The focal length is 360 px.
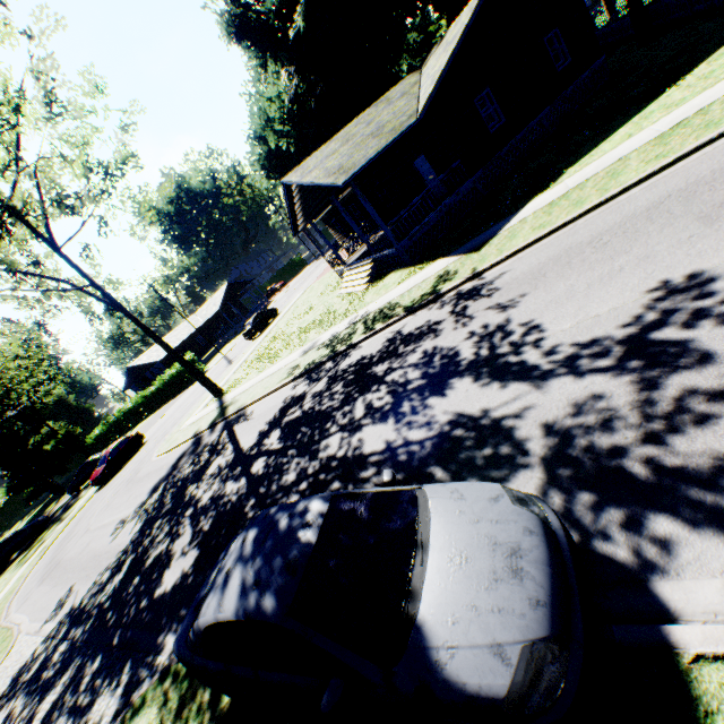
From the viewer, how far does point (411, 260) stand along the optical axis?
1617cm

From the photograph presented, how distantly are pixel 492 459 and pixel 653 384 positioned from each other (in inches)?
83.1

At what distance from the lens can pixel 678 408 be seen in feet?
12.8

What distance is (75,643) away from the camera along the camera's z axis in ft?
31.0

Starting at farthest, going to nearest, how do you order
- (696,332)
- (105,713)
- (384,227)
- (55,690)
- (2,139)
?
1. (2,139)
2. (384,227)
3. (55,690)
4. (105,713)
5. (696,332)

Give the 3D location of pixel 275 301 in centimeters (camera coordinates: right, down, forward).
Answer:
(-1288, -901, 5388)

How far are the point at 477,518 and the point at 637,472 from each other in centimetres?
183

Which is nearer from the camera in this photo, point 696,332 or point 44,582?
point 696,332

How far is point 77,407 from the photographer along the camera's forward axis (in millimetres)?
69875

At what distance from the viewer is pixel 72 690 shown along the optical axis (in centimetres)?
770

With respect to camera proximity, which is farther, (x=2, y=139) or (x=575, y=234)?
(x=2, y=139)

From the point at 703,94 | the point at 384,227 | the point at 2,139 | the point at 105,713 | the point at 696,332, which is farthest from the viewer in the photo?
the point at 2,139

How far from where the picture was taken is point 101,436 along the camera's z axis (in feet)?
189

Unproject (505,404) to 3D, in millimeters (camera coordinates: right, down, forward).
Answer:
(2251, 667, 5695)

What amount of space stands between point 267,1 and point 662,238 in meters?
32.6

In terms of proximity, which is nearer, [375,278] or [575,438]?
[575,438]

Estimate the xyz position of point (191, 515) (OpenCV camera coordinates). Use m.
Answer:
(-5.14, 4.63, 10.94)

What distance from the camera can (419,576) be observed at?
3145 mm

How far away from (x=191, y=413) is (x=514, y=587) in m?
26.3

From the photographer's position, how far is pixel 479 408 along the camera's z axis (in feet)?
19.7

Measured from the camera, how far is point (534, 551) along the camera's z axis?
9.52 ft

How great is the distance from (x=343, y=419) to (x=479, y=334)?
384 cm

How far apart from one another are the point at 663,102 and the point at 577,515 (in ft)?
45.3
